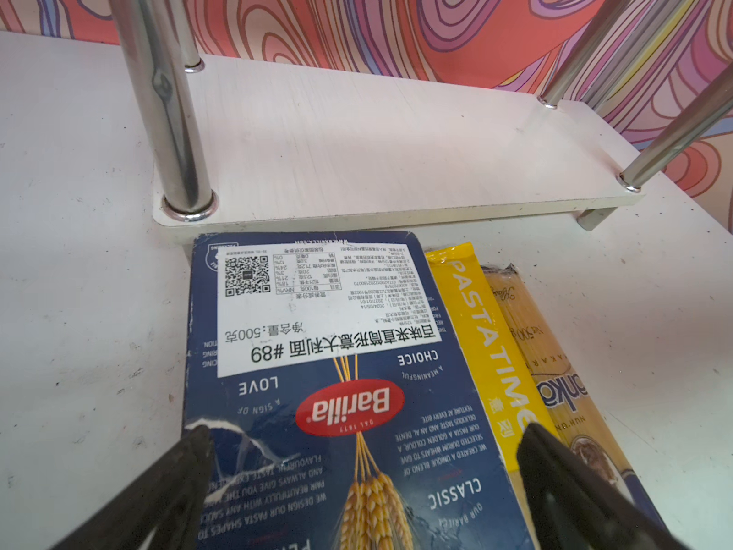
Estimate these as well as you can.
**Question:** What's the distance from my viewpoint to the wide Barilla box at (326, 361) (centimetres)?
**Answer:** about 14.8 centimetres

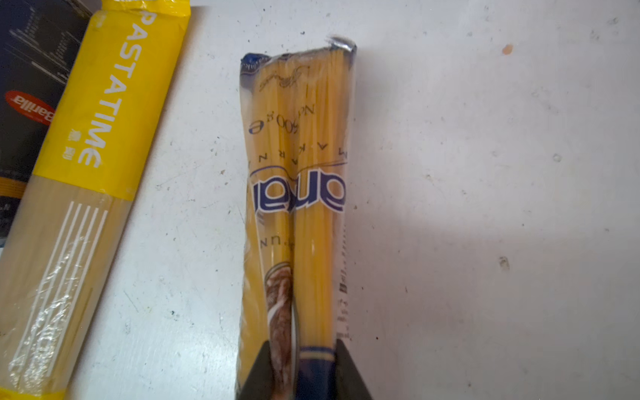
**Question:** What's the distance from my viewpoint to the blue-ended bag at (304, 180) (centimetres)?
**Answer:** about 9.6 centimetres

